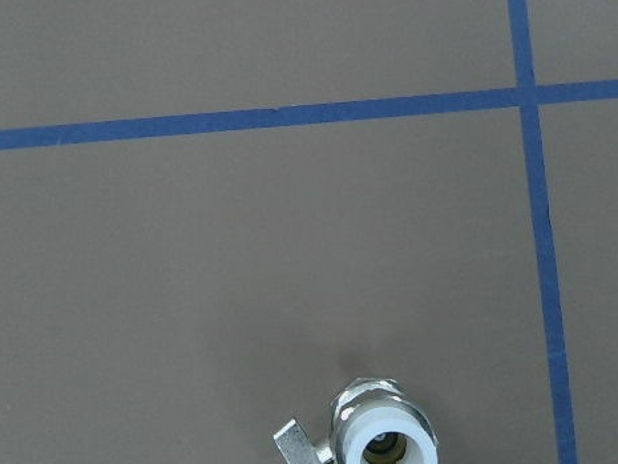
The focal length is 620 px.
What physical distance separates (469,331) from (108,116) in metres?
0.22

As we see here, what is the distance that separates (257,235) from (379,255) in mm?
64

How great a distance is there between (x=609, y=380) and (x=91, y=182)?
11.32 inches

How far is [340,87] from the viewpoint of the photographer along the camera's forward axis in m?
0.33

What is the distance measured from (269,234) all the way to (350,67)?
9.7 centimetres

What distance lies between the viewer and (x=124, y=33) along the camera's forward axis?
1.070 feet

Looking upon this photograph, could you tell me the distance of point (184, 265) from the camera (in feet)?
1.04

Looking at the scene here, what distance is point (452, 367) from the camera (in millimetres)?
314

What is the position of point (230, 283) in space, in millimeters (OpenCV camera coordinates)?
(-40, 27, 317)

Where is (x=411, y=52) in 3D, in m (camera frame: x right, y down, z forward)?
(0.054, -0.094, 0.327)

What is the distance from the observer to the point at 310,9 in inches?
12.93

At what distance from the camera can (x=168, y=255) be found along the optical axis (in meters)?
0.32

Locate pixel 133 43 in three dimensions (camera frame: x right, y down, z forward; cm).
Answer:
(-8.9, -9.6, 32.6)

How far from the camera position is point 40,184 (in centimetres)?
32.0

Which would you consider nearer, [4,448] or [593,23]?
[4,448]

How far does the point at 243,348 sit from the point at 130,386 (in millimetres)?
59

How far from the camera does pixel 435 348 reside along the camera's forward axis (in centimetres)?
31.5

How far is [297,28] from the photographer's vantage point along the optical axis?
32.7 cm

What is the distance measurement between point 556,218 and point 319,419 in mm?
163
